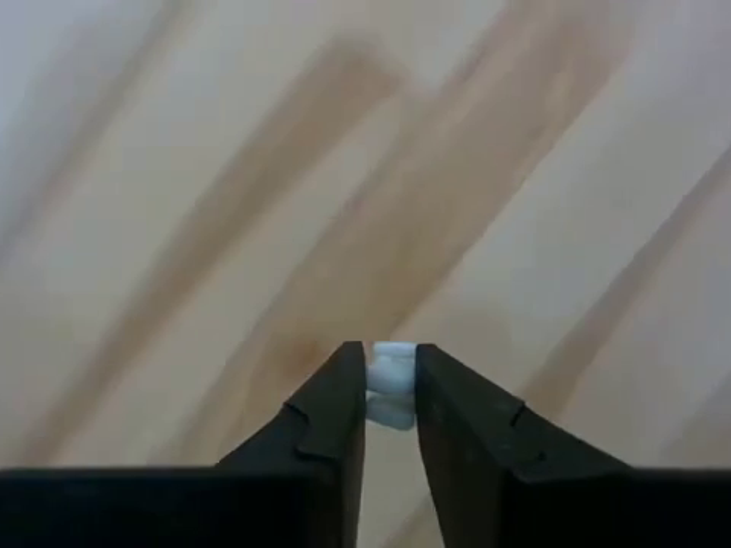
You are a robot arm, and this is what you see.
The small white trinket lies at roughly 10.7 cm from the camera.
